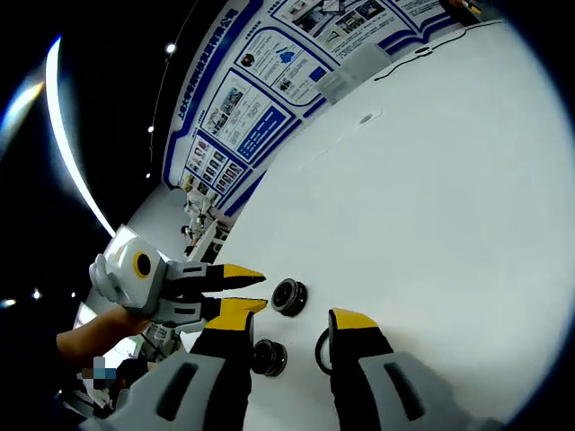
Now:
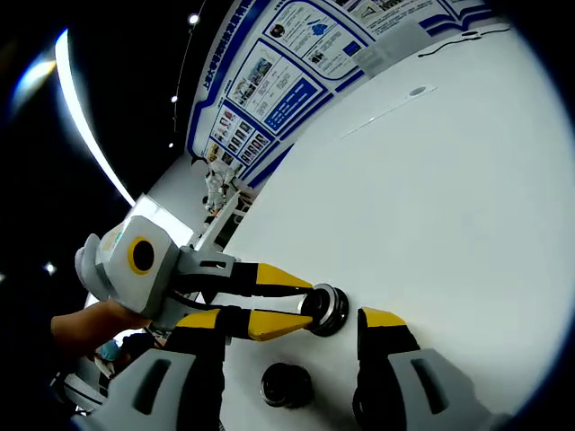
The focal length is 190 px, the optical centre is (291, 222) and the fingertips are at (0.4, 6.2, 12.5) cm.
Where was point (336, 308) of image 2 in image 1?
[296, 294]
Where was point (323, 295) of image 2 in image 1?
[287, 287]
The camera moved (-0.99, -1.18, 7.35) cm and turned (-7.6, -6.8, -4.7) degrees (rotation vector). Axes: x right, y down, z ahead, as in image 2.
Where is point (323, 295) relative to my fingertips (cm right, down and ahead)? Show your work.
Match in image 1: (287, 287)
Lens distortion: small
Without the rotation = (287, 287) rotated by (7.6, 6.8, 4.7) degrees = (305, 260)
Shift in y = 260 - 295 = -35 px
Pixels from centre = 260 - 222 = 38 px
Depth = (focal length * move down - pixels from centre * move ahead) / shift = (190 * (-1.18) - 38 * 7.35) / (-35) = (-224.2 - 279.3) / (-35) = -503.5 / (-35) = 14.4 cm
Right of the camera: about 2.6 cm
Down from the camera: about 6.0 cm
Offset = (right, down, depth) - fingertips = (2.6, 6.0, 14.4) - (0.4, 6.2, 12.5) = (2.2, -0.2, 1.9) cm
If I closed now, would that point be between the fingertips? no
